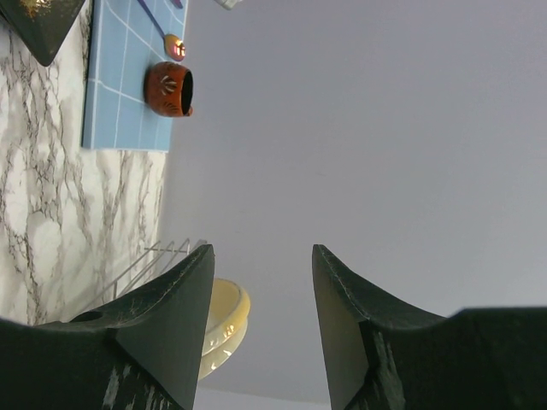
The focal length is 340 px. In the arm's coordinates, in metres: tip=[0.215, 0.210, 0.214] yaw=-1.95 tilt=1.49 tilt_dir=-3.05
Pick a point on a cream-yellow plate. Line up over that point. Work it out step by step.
Cream-yellow plate: pixel (223, 320)
Where the gripper would land: left of the image
Offset right in the image ≈ -0.179 m, after correcting for the viewing angle (in raw pixels, the point is right of the landing spot)
Offset up in the image ≈ -0.153 m
Image right, in the arm's axes = (cos(yaw), sin(yaw)) = (cos(-1.95), sin(-1.95)) = (-0.370, -0.929)
Image up, in the arm's axes = (-sin(yaw), cos(yaw)) = (0.929, -0.370)
Move = offset right × image right + offset up × image up = -0.179 × (-0.370, -0.929) + (-0.153) × (0.929, -0.370) = (-0.076, 0.223) m
Target = tip + move = (0.215, 0.210) + (-0.076, 0.223) = (0.139, 0.433) m
Distance to move = √((-0.076)² + 0.223²) = 0.236 m
Already lined up (within 0.02 m)? 0.236 ≥ 0.02, so no
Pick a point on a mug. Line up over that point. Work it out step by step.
Mug: pixel (167, 88)
Where the gripper would land: left of the image
Offset right in the image ≈ 0.023 m
Offset up in the image ≈ -0.389 m
Image right, in the arm's axes = (cos(yaw), sin(yaw)) = (cos(-1.95), sin(-1.95)) = (-0.370, -0.929)
Image up, in the arm's axes = (-sin(yaw), cos(yaw)) = (0.929, -0.370)
Move = offset right × image right + offset up × image up = 0.023 × (-0.370, -0.929) + (-0.389) × (0.929, -0.370) = (-0.370, 0.123) m
Target = tip + move = (0.215, 0.210) + (-0.370, 0.123) = (-0.155, 0.333) m
Distance to move = √((-0.370)² + 0.123²) = 0.390 m
Already lined up (within 0.02 m)? 0.390 ≥ 0.02, so no
